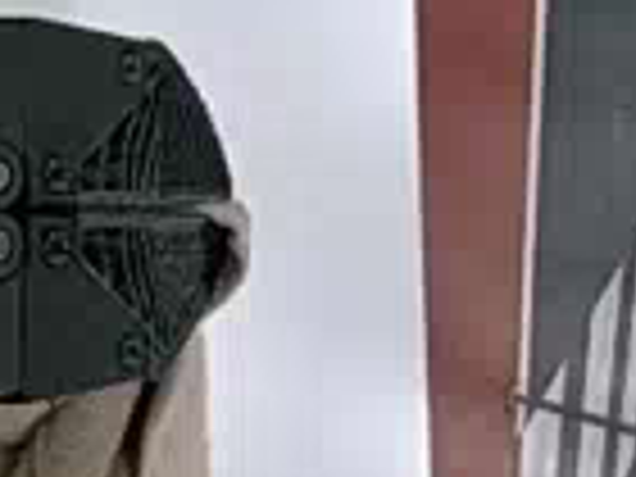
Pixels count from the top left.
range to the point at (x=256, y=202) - 0.49 meters
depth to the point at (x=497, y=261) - 3.35 meters
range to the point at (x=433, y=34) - 2.51 meters
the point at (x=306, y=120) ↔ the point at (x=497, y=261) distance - 2.90 meters
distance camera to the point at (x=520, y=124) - 3.23 meters
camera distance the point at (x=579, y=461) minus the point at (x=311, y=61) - 4.62 meters
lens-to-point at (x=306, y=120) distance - 0.52 meters
